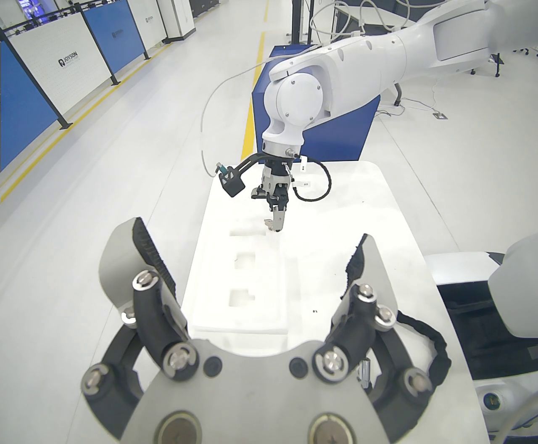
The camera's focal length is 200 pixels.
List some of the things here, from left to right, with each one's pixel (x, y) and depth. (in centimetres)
1. white partition panel: [62, 55], 238.3 cm
2. small metal part: [91, 379], 6.2 cm
3. blue partition panel: [112, 25], 312.3 cm
4. small metal part: [145, 280], 8.3 cm
5. white partition panel: [146, 13], 392.3 cm
6. small metal part: [180, 427], 4.8 cm
7. small metal part: [180, 355], 6.0 cm
8. small metal part: [212, 366], 5.9 cm
9. white desk: [251, 289], 45.4 cm
10. small metal part: [298, 367], 6.0 cm
11. small metal part: [327, 428], 4.7 cm
12. small metal part: [333, 366], 5.8 cm
13. blue partition panel: [343, 137], 72.0 cm
14. small metal part: [364, 367], 34.0 cm
15. small metal part: [365, 293], 8.1 cm
16. white desk: [370, 17], 181.5 cm
17. small metal part: [385, 319], 7.6 cm
18. small metal part: [416, 381], 6.1 cm

